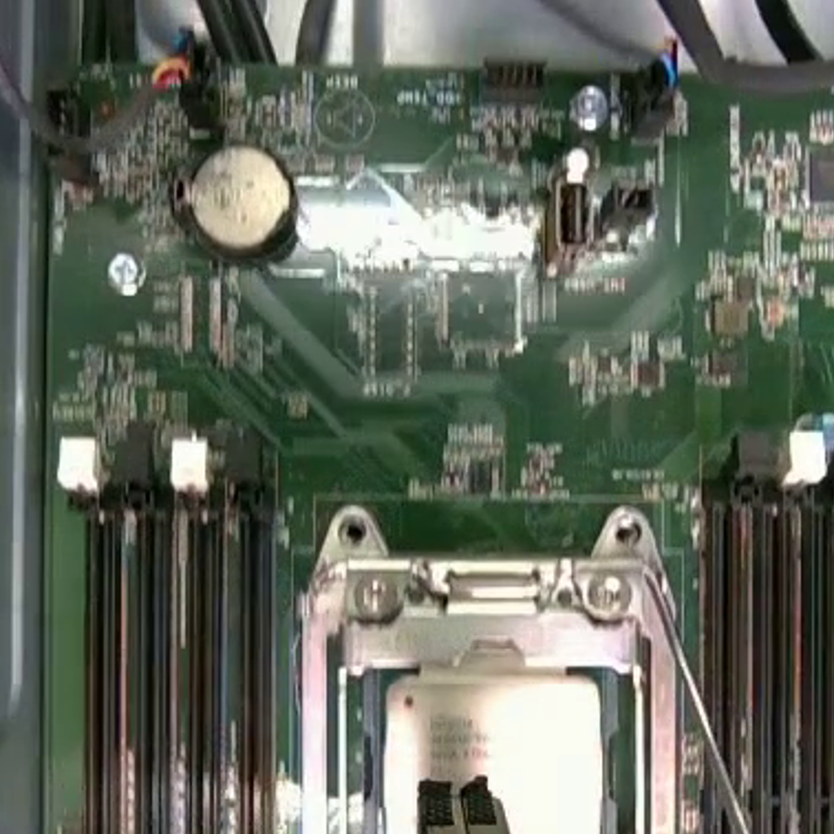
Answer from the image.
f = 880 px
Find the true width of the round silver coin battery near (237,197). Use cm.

2.6 cm

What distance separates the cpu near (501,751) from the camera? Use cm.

17.3 cm

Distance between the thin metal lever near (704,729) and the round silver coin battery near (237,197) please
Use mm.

145 mm

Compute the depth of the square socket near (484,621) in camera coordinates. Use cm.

17.5 cm

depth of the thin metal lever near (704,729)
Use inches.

7.1 in

